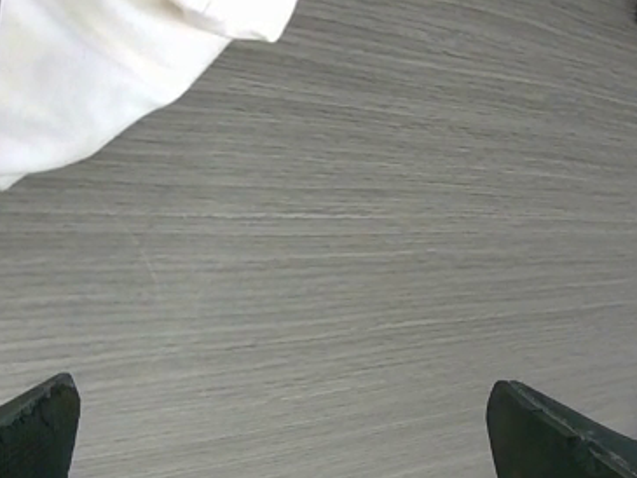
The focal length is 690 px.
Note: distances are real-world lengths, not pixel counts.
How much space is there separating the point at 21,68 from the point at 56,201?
0.047m

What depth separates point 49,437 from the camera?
12.4cm

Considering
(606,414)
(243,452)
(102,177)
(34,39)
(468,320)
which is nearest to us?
(34,39)

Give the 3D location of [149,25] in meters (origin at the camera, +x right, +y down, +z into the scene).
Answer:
(-0.052, -0.065, 0.214)

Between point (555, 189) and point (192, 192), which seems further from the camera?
point (555, 189)

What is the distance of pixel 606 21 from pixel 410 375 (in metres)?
0.208

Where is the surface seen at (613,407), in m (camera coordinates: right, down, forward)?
(0.198, 0.113, 0.453)

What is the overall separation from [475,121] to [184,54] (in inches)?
6.11

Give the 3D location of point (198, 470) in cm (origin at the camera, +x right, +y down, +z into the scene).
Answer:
(-5.0, 9.7, 27.9)

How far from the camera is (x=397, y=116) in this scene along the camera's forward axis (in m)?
0.301

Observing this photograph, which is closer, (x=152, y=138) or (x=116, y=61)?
(x=116, y=61)

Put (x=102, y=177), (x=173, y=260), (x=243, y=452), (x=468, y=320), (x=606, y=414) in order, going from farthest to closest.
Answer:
(x=606, y=414) → (x=468, y=320) → (x=243, y=452) → (x=173, y=260) → (x=102, y=177)

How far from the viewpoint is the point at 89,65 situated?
21.0 cm

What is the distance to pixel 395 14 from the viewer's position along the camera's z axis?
29.0cm

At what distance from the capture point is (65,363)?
0.782 feet

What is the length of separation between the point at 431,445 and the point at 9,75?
270mm

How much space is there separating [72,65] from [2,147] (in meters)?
0.032

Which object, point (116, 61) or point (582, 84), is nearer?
point (116, 61)

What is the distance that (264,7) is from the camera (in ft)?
0.732

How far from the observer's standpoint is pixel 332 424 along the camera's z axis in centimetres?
31.6

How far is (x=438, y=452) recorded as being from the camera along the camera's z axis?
36.2cm

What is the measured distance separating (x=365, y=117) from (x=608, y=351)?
0.822ft

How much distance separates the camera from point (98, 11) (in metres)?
0.206
